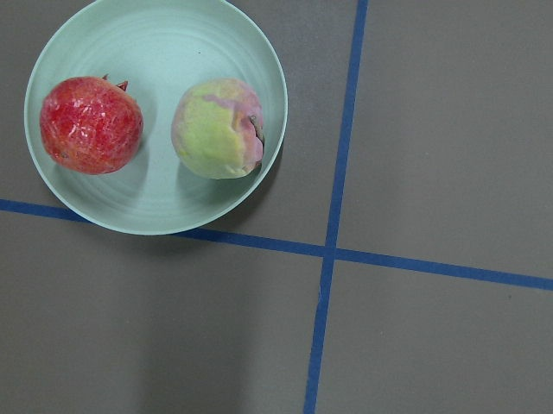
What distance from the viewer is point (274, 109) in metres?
0.358

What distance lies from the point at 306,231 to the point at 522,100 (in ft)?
0.802

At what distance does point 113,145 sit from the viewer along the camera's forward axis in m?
0.307

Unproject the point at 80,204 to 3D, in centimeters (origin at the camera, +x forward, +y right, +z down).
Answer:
(34.4, -16.9, -0.1)

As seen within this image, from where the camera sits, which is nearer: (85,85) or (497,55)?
(85,85)

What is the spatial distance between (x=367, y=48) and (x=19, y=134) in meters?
0.341

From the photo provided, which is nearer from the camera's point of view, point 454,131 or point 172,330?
point 172,330

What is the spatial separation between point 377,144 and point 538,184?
155 millimetres

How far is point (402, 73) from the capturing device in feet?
1.262

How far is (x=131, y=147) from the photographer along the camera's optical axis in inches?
12.69

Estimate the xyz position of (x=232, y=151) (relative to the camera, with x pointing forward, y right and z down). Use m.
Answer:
(0.305, -0.034, -0.041)

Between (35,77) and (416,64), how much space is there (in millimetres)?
350

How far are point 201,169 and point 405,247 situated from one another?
0.195 m

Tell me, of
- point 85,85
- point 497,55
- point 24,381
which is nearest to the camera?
point 85,85

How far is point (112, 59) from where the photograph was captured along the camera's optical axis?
1.229 feet

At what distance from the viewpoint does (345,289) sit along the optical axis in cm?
35.8

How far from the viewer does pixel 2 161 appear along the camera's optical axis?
36.9 centimetres

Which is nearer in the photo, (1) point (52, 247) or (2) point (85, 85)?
(2) point (85, 85)

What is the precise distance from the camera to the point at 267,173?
370 mm

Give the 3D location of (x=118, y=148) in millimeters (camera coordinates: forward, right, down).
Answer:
(311, -123, -44)

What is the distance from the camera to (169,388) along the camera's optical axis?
0.346 metres

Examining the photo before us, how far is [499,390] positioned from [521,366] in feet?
0.095

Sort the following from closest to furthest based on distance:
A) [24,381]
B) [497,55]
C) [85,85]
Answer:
1. [85,85]
2. [24,381]
3. [497,55]
